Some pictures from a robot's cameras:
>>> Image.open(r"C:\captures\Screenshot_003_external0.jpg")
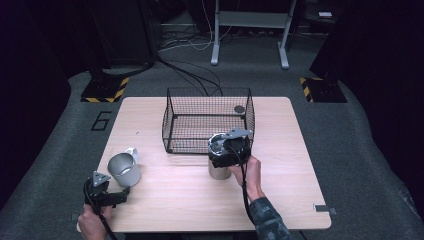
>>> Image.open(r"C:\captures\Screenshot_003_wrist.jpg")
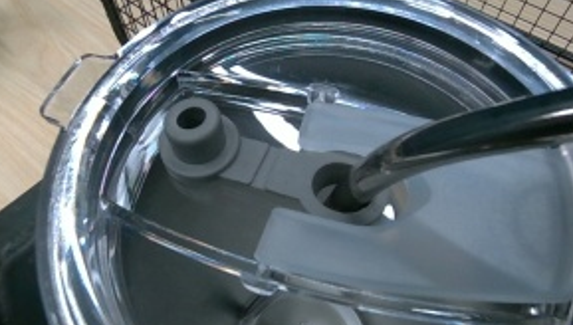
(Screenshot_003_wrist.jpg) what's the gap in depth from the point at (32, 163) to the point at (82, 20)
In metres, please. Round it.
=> Roughly 0.07 meters
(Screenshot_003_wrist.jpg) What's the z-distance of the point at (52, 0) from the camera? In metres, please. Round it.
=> Roughly 0.34 meters
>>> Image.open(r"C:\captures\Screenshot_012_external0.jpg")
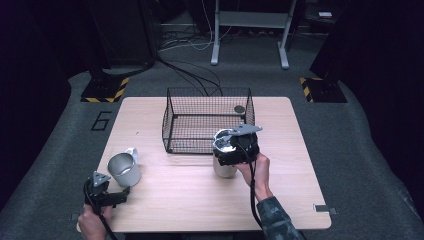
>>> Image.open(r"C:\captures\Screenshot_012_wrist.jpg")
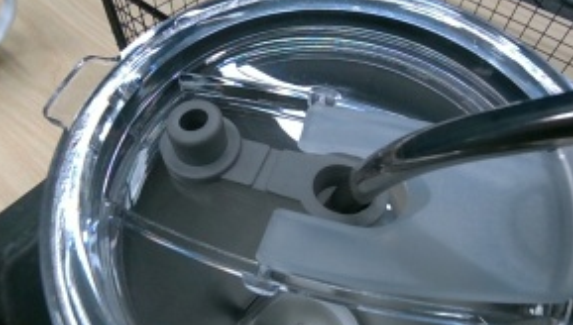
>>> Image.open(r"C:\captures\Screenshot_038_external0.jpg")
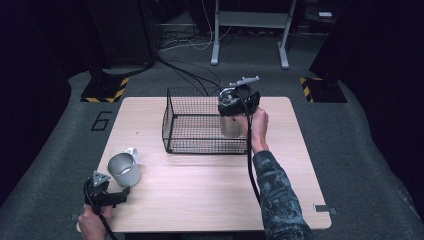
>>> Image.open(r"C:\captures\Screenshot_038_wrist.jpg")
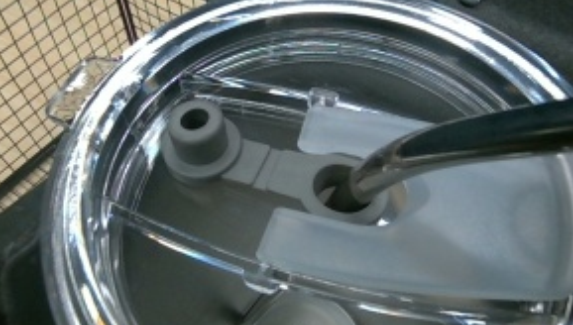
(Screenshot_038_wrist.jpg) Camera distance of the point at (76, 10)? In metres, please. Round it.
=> Roughly 0.44 meters
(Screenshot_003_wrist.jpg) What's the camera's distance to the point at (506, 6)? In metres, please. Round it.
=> Roughly 0.33 meters
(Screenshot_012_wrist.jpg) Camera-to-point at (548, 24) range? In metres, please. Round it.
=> Roughly 0.40 meters
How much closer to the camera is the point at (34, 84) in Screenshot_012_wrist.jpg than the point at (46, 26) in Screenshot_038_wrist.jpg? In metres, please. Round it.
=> 0.08 meters
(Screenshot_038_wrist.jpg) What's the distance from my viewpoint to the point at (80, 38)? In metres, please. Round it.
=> Roughly 0.42 meters
